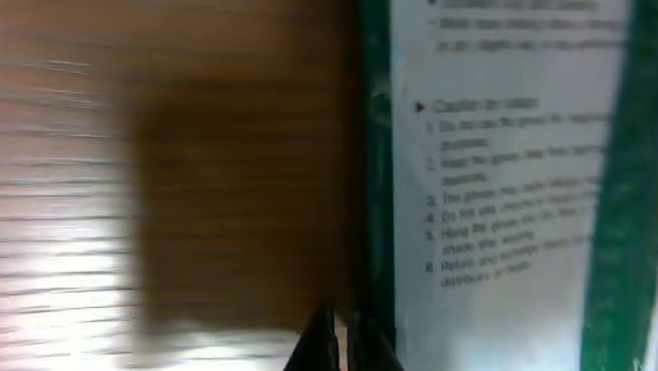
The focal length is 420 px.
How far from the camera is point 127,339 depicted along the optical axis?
8.9 centimetres

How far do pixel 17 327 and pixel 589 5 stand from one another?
13.8 cm

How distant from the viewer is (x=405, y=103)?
0.086 m

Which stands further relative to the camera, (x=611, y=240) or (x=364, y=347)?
(x=611, y=240)

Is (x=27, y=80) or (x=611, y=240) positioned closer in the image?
(x=27, y=80)

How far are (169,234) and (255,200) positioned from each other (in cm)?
1.9

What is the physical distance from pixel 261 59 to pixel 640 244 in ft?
0.349

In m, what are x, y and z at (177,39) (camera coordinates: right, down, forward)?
(-0.028, -0.027, 0.077)

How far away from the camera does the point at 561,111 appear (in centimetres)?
9.5

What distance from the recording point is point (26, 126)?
7.5 cm

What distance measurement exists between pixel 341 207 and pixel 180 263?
0.120 ft

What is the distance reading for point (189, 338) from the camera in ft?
0.302

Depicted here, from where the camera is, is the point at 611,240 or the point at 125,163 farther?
the point at 611,240

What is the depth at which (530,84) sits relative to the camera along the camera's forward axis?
0.091 m

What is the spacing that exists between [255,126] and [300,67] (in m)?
0.015

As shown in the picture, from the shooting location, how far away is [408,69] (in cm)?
8.4

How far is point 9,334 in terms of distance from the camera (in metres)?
0.083

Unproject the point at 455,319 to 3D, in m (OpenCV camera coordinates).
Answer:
(0.030, 0.032, 0.099)

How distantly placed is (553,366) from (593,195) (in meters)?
0.047

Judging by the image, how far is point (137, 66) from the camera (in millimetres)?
77

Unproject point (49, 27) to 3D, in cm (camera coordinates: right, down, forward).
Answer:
(-4.8, -2.7, 7.2)
